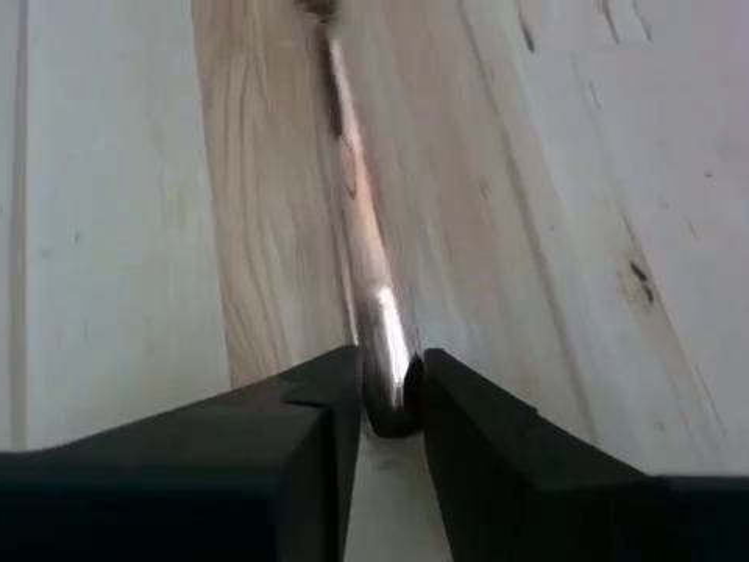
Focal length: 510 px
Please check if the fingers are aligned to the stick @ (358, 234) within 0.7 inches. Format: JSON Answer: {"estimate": false}
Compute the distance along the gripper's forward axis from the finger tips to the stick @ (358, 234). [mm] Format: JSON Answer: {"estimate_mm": 5}
